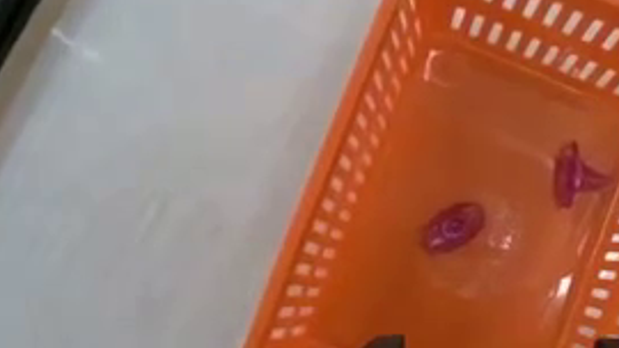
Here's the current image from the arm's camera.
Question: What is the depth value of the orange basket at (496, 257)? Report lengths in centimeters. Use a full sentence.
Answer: The camera is separated from the orange basket at (496, 257) by 26.2 centimeters.

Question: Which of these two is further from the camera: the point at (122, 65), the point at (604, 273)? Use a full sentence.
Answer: Measured from the camera, the farther of the point at (122, 65) and the point at (604, 273) is the point at (122, 65).

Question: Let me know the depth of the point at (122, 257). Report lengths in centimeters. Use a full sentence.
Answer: Along the camera's viewing axis, the point at (122, 257) is 28.0 centimeters out.

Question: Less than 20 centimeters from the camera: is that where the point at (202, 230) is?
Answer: no

